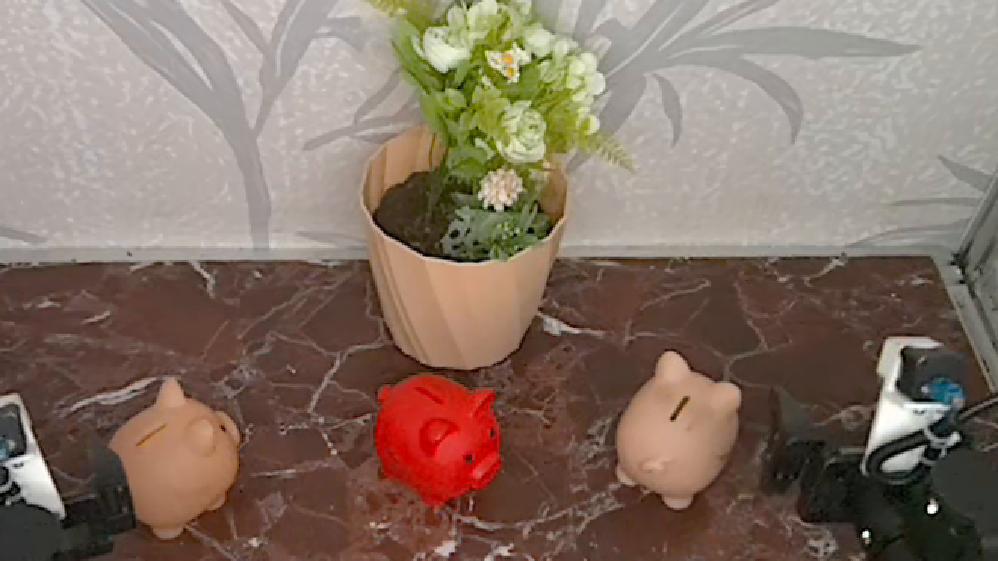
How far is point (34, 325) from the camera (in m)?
1.174
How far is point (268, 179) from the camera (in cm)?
120.0
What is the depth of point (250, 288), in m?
1.205
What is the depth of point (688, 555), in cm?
99.8
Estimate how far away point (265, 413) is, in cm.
109.8
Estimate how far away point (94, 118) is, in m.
1.134
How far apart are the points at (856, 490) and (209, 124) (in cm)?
71.9
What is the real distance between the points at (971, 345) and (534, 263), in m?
0.515
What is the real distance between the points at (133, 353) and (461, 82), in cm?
44.5
